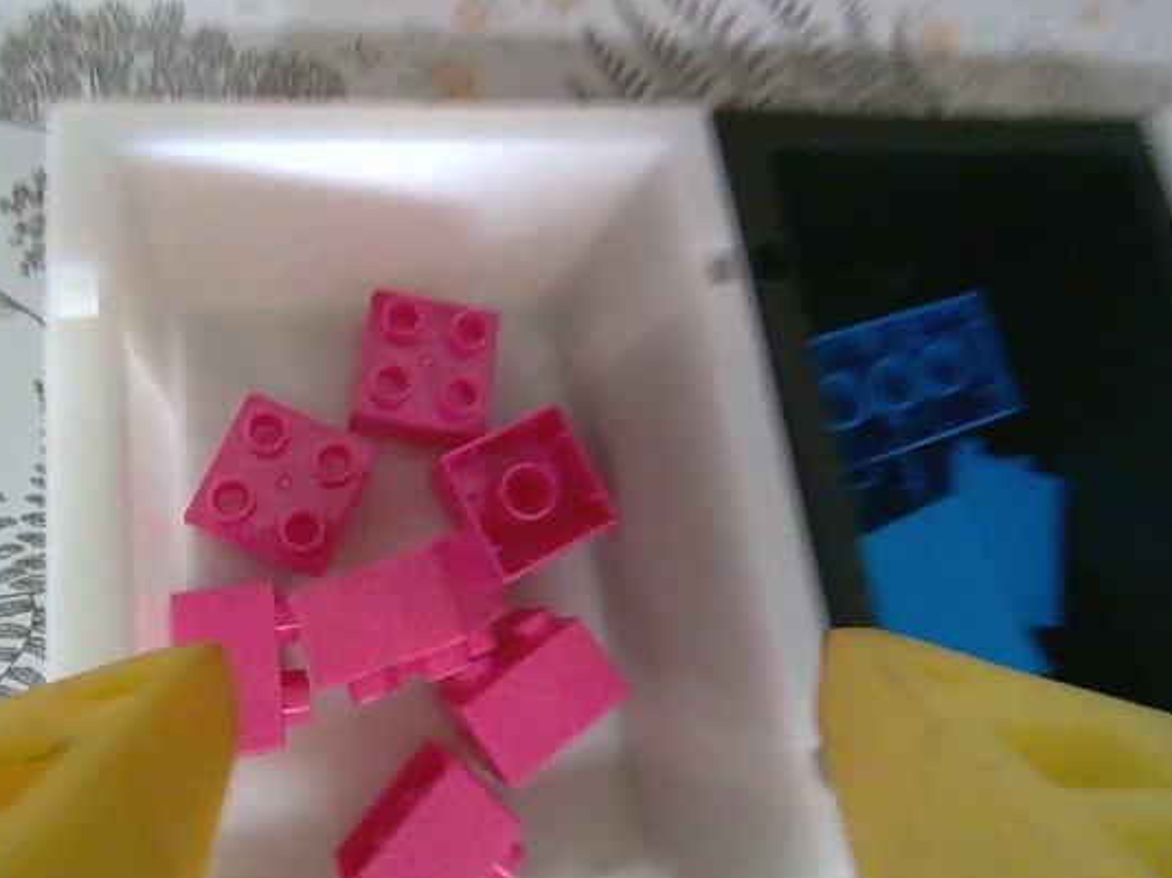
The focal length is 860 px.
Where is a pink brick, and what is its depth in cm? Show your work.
Pixel: (246, 620)
Opposite edges: (221, 589), (263, 750)
Size in the image = sqrt((263 - 221)**2 + (750 - 589)**2) = 166 px
Physical size ~ 3.1 cm
Distance = focal length * physical size / size in the image = 860 * 3.1 / 166 = 16.1 cm
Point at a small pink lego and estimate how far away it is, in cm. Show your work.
Pixel: (286, 477)
Opposite edges: (215, 455), (350, 515)
Size in the image = sqrt((350 - 215)**2 + (515 - 455)**2) = 148 px
Physical size ~ 3.2 cm
Distance = focal length * physical size / size in the image = 860 * 3.2 / 148 = 18.6 cm
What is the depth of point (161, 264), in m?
0.176
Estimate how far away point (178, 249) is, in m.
0.171
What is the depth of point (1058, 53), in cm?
32.3
